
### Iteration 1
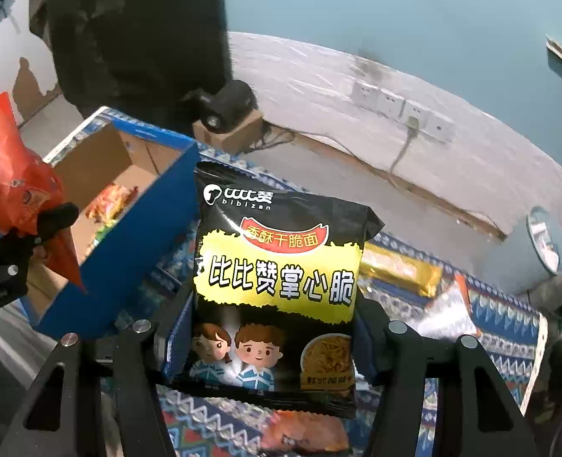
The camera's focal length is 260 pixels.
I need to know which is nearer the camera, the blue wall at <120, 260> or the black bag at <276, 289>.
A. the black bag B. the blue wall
A. the black bag
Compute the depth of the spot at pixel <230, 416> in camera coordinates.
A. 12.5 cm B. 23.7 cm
B. 23.7 cm
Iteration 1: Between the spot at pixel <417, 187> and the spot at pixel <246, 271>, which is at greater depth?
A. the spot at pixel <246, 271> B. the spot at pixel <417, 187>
B. the spot at pixel <417, 187>

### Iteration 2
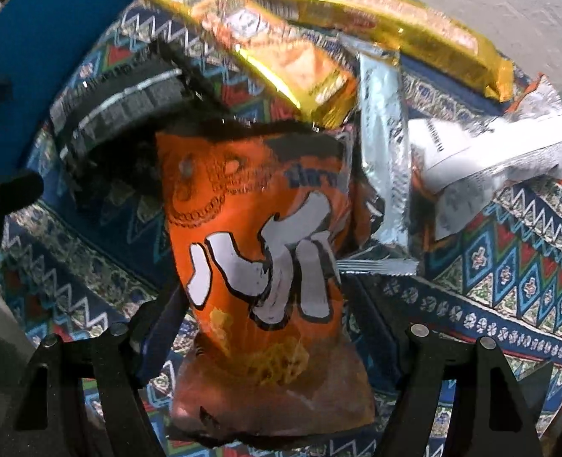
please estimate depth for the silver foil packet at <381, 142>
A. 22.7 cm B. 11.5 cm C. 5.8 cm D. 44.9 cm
B. 11.5 cm
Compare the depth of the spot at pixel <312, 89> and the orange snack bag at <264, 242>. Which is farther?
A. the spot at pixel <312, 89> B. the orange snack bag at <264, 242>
A. the spot at pixel <312, 89>

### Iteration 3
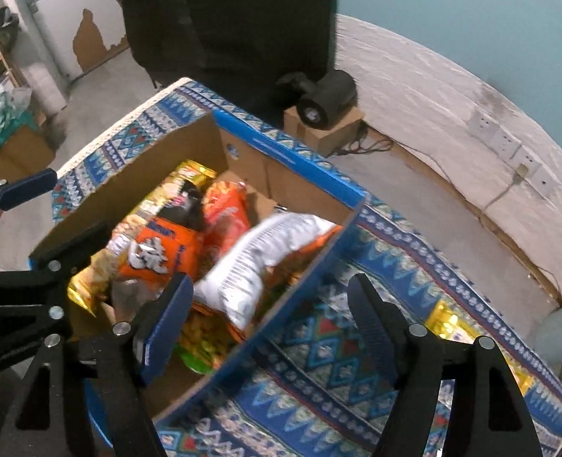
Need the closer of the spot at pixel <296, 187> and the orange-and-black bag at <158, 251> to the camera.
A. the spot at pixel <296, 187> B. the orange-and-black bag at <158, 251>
B. the orange-and-black bag at <158, 251>
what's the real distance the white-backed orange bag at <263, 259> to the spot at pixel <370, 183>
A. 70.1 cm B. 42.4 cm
A. 70.1 cm
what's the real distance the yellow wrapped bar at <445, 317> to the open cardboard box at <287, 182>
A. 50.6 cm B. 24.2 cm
B. 24.2 cm
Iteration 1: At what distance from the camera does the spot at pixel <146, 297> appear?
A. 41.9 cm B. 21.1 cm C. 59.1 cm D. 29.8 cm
D. 29.8 cm

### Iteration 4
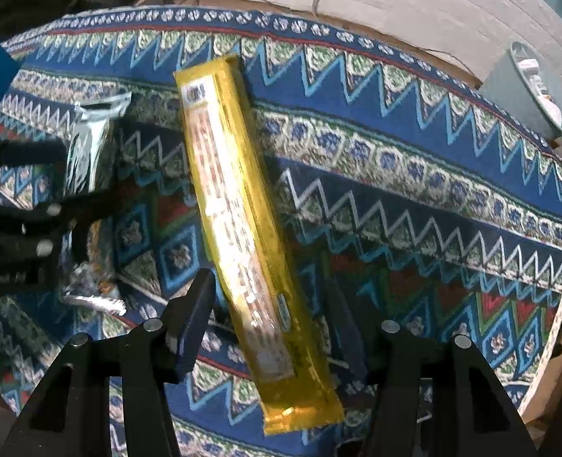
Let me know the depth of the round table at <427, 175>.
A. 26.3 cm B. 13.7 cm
B. 13.7 cm
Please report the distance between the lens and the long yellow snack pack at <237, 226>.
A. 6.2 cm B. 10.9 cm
B. 10.9 cm
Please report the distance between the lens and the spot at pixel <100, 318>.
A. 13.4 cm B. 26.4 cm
A. 13.4 cm

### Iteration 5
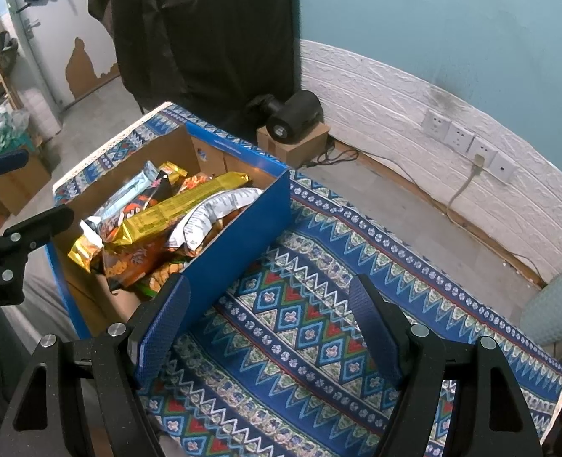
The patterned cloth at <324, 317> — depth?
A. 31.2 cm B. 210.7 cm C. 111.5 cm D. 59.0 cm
A. 31.2 cm
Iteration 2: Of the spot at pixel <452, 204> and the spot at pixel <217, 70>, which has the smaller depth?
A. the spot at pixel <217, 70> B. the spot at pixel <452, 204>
B. the spot at pixel <452, 204>
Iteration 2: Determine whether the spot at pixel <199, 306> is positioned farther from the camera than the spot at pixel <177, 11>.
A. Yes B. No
B. No
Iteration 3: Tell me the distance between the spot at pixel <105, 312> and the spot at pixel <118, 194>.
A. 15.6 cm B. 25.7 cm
A. 15.6 cm
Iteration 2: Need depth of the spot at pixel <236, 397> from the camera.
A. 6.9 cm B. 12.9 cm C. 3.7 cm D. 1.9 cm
A. 6.9 cm
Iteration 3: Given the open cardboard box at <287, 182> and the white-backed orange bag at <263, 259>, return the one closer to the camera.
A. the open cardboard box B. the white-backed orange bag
B. the white-backed orange bag
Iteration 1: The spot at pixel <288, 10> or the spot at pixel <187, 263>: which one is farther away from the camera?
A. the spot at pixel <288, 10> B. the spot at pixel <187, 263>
A. the spot at pixel <288, 10>
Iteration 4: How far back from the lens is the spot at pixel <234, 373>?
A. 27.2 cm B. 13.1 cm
B. 13.1 cm
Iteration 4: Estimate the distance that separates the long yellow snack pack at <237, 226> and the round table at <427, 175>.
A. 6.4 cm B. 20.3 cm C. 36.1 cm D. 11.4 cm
D. 11.4 cm
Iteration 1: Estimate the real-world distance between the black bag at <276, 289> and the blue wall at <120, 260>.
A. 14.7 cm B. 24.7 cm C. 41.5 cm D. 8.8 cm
B. 24.7 cm
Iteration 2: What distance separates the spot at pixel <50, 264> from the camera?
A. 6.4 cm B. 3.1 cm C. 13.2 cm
C. 13.2 cm
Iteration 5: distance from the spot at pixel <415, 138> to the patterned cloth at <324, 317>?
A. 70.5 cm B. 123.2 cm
A. 70.5 cm
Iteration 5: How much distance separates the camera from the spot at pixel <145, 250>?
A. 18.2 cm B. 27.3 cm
B. 27.3 cm
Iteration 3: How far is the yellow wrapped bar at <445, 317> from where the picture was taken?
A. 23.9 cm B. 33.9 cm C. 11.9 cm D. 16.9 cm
A. 23.9 cm
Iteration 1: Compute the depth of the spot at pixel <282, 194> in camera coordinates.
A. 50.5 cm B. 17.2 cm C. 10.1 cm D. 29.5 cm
C. 10.1 cm
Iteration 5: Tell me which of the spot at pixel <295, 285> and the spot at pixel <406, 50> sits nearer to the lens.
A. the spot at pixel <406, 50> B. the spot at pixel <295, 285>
B. the spot at pixel <295, 285>
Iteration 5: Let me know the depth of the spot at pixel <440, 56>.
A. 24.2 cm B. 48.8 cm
B. 48.8 cm
